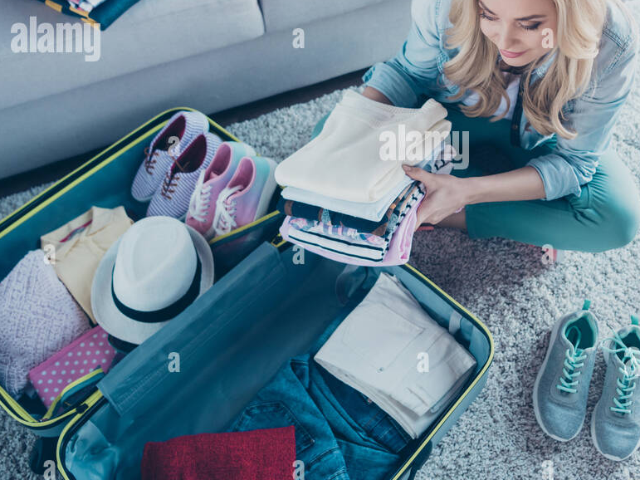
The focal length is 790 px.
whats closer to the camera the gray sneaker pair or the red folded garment The red folded garment.
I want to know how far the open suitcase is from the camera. 1178 millimeters.
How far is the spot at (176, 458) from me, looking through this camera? 1079 millimeters.
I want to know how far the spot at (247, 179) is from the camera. 1368 millimeters.
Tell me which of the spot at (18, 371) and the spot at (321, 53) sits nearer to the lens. The spot at (18, 371).
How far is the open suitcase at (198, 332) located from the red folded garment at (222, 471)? 209 millimeters.
